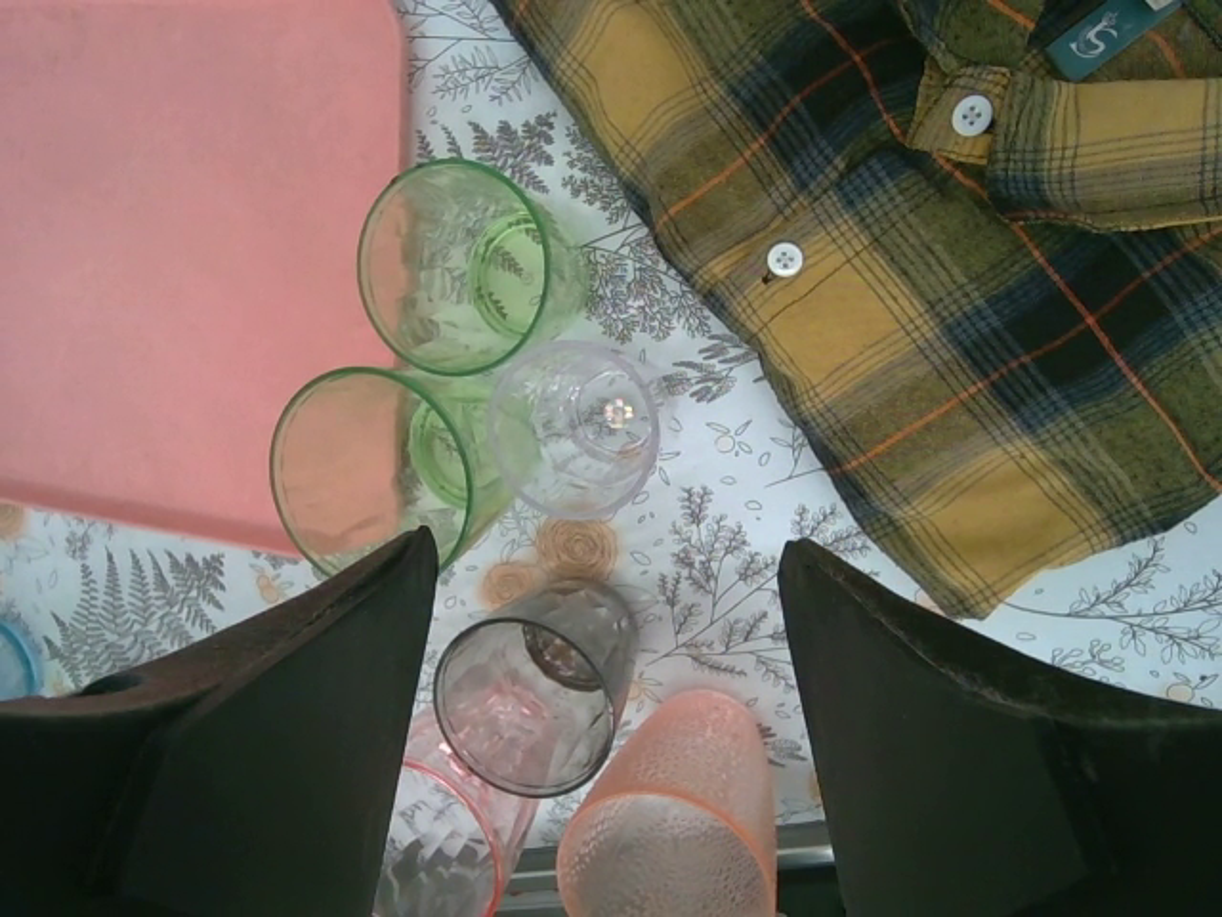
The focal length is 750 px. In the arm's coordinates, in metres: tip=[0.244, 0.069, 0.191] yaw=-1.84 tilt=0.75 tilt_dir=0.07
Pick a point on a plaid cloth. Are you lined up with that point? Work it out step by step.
Plaid cloth: pixel (990, 348)
Going straight down, the gripper lands at: (738, 434)
Offset right in the image ≈ 0.090 m
Offset up in the image ≈ 0.037 m
Image right, in the arm's axes = (cos(yaw), sin(yaw)) = (cos(-1.84), sin(-1.84)) = (-0.266, -0.964)
Image up, in the arm's axes = (-sin(yaw), cos(yaw)) = (0.964, -0.266)
Move = offset right * image right + offset up * image up = 0.090 * (-0.266, -0.964) + 0.037 * (0.964, -0.266) = (0.012, -0.097) m
New position = tip + move = (0.244, 0.069) + (0.012, -0.097) = (0.256, -0.028) m
Length of the move = sqrt(0.012^2 + (-0.097)^2) = 0.098 m
Lined up (within 0.02 m)? 0.098 >= 0.02, so no
